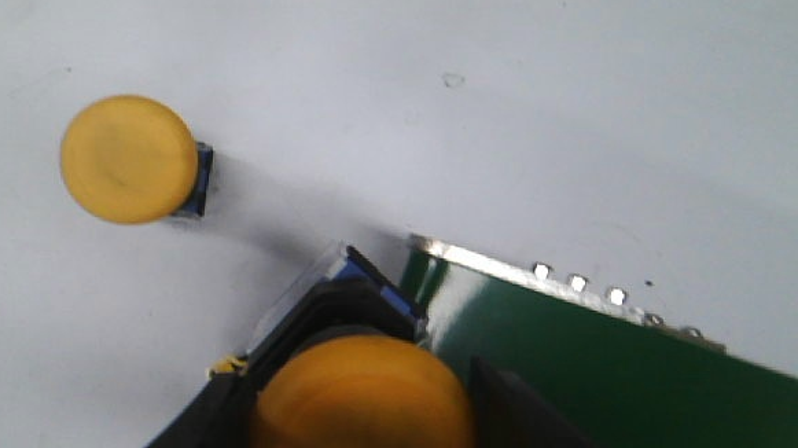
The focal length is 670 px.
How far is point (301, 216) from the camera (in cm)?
27.7
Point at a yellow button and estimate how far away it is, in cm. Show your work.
Location: (128, 155)
Edges: (129, 95), (129, 223)
Size in the image = 223 - 95 = 128 px
Real size ~ 3.7 cm
Depth = focal length * real size / size in the image = 670 * 3.7 / 128 = 19.4 cm
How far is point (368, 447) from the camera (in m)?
0.111
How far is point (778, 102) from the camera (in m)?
0.304
